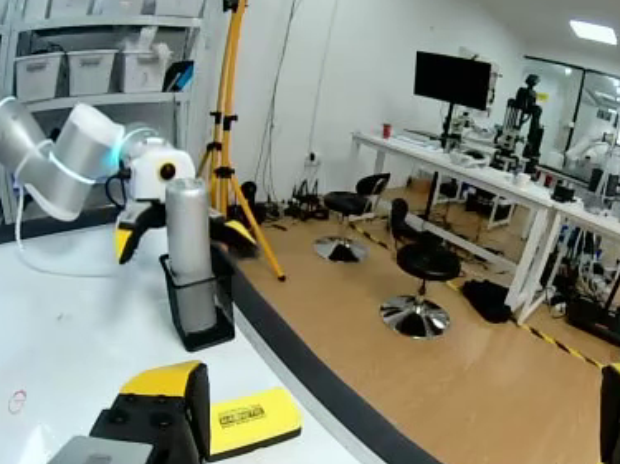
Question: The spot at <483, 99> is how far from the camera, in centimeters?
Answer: 205.5 cm

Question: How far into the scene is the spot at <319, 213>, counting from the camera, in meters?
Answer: 2.949 m

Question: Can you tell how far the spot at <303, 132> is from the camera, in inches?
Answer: 115.9 in

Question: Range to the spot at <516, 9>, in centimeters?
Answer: 316.0 cm

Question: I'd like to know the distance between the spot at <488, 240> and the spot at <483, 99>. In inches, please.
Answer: 52.4 in

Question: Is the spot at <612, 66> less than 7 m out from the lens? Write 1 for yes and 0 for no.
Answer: 1

